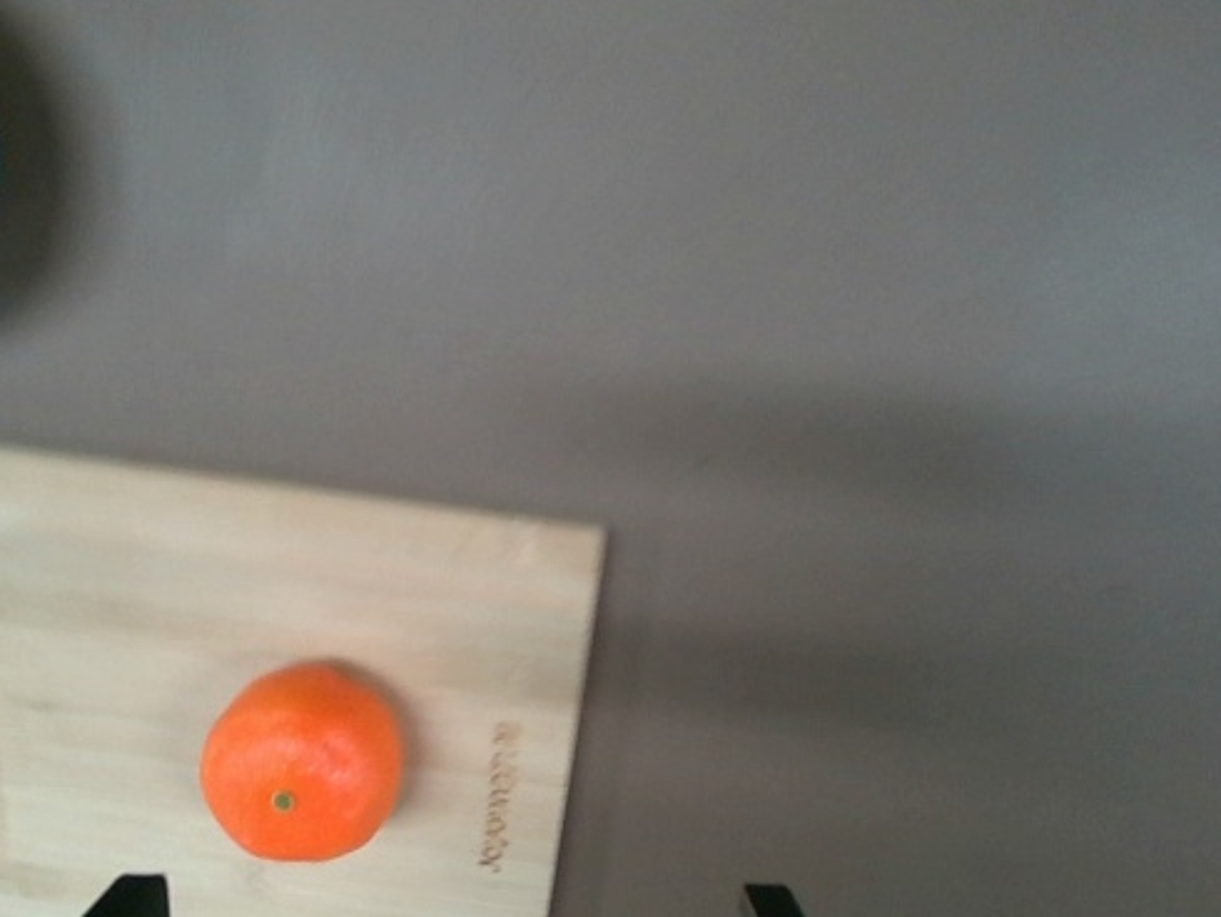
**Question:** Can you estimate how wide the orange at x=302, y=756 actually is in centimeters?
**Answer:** 7.3 centimetres

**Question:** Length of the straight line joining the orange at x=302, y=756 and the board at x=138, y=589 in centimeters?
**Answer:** 10.6 centimetres

